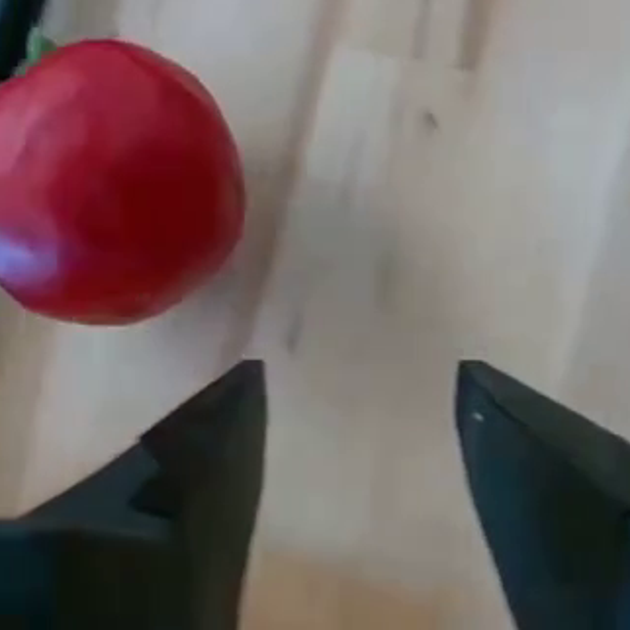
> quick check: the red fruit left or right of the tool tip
left
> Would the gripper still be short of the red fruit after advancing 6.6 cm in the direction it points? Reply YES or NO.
NO
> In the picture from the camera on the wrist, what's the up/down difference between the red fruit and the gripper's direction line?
up 3.6 cm
